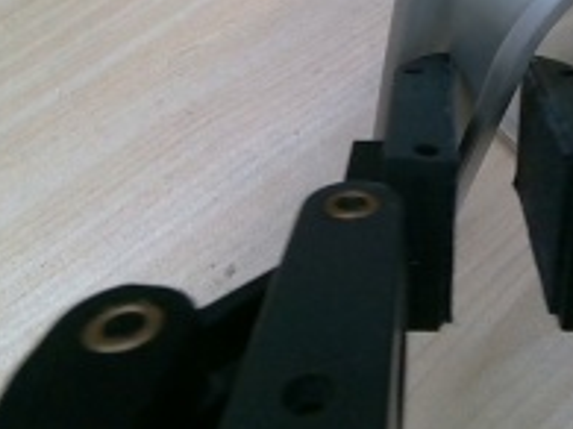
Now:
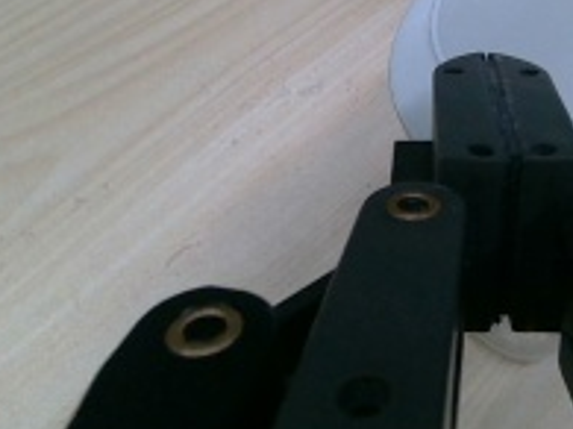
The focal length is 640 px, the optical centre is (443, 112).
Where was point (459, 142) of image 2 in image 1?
on the gripper
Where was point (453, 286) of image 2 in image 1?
on the gripper
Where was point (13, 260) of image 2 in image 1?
out of view
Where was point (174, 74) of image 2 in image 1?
out of view
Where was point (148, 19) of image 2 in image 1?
out of view
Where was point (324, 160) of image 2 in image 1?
out of view
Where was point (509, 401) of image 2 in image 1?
out of view
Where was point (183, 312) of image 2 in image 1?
on the gripper
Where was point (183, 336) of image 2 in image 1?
on the gripper
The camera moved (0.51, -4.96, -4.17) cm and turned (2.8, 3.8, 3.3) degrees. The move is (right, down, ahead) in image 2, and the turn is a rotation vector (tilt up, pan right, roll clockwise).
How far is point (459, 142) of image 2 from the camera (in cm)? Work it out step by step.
Same point in image 1: it moves with the camera, so can't triangulate
Depth by eye: about 8.7 cm
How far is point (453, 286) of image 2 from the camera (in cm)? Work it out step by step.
Same point in image 1: it moves with the camera, so can't triangulate
Depth by eye: about 6.3 cm
